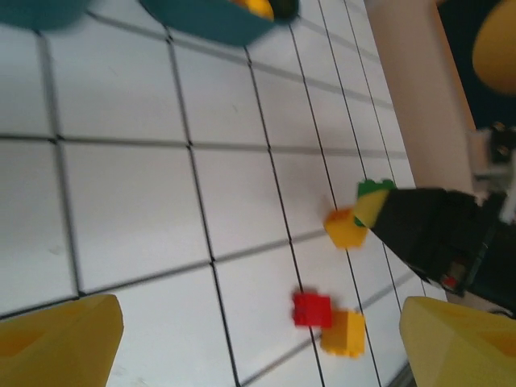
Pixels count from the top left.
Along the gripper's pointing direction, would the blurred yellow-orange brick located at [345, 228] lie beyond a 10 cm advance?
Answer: yep
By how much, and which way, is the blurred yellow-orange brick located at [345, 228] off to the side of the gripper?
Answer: 9.8 cm to the right
